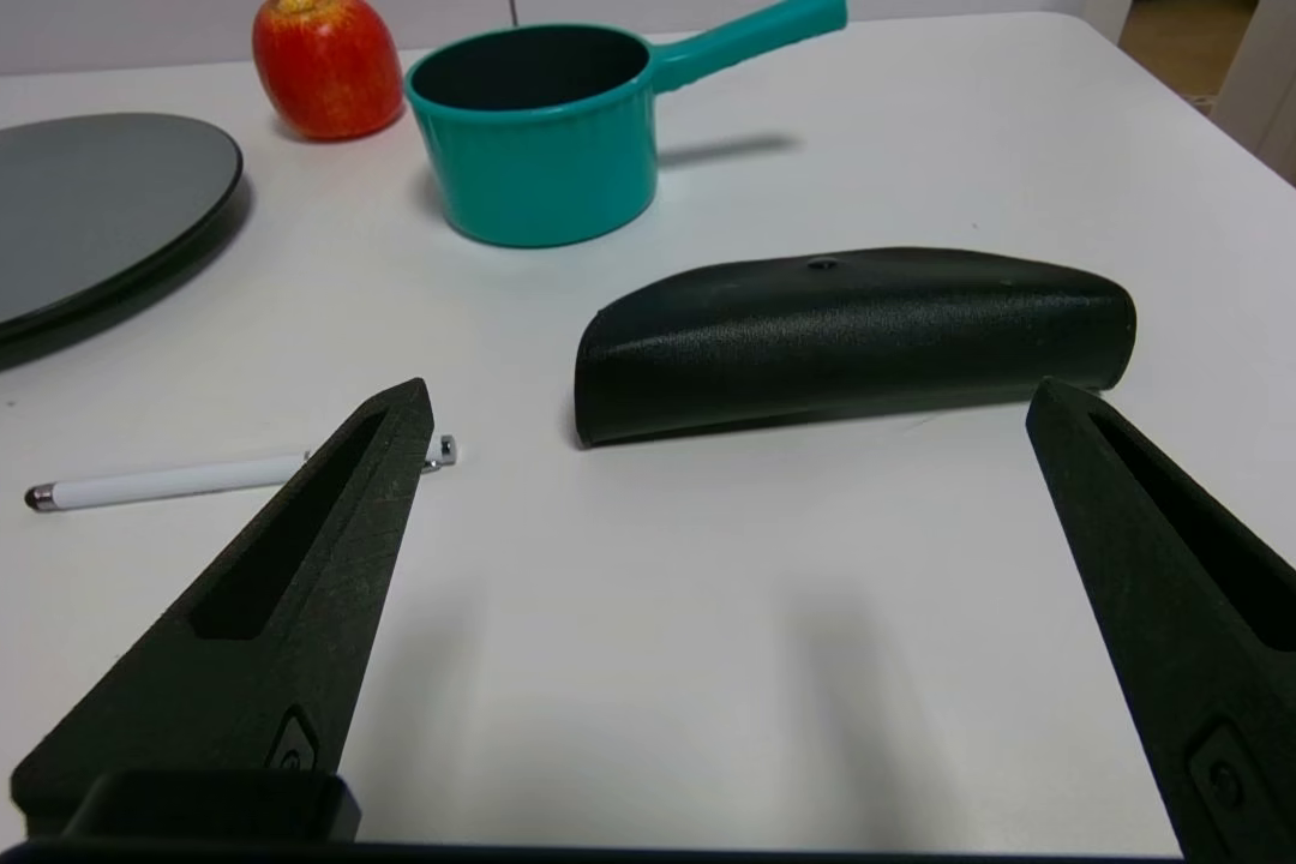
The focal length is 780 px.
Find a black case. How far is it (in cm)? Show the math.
Location: (753, 340)
Endpoints: (578, 363), (1131, 303)
Span in pixels = √((1131 − 578)² + (363 − 303)²) = 556 px
Actual span ≈ 17.4 cm
Depth = focal length × actual span ÷ span in pixels = 780 × 17.4 ÷ 556 = 24.4 cm
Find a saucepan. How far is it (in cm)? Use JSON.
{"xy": [555, 127], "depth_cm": 31.1}
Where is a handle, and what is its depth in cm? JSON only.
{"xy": [683, 58], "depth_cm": 34.5}
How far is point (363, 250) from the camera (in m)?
0.360
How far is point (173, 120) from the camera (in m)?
0.430
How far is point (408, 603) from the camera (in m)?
0.214
